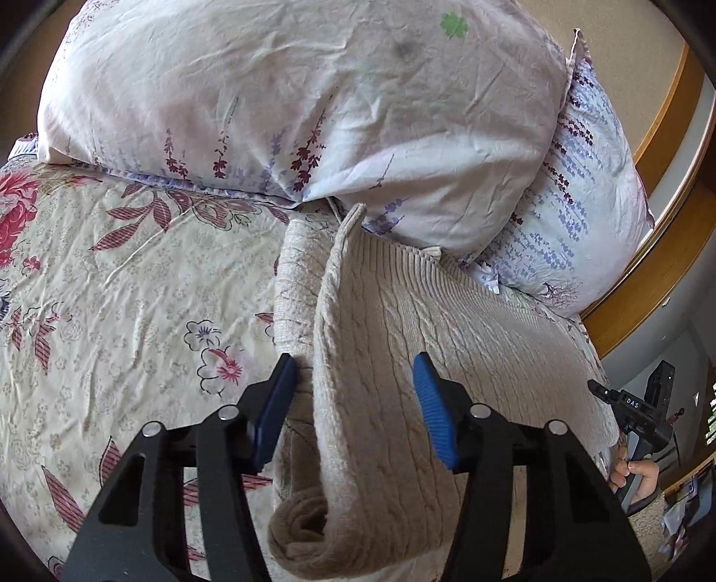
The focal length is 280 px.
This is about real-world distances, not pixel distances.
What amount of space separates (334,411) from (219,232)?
0.460 feet

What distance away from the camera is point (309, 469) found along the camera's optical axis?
92 mm

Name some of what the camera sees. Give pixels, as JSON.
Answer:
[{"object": "floral bed sheet", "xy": [112, 269]}, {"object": "cream cable-knit sweater", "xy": [448, 323]}]

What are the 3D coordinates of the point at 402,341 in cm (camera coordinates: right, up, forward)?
(2.8, -2.9, 16.0)

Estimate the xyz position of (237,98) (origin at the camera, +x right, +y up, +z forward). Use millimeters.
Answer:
(-73, 119, 126)

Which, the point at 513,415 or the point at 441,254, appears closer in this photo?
the point at 513,415

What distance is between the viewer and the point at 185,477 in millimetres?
75

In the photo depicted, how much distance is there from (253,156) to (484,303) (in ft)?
0.855

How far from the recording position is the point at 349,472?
0.078m

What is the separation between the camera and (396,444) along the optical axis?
0.358ft

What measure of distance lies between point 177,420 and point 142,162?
7.07 inches

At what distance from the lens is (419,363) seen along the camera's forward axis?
115mm

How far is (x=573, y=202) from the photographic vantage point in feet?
0.888

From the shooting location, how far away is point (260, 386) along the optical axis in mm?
87

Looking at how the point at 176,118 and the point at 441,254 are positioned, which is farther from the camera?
the point at 441,254

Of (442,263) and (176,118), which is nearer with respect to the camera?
(176,118)

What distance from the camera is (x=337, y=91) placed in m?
0.140

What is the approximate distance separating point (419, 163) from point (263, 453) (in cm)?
19.6
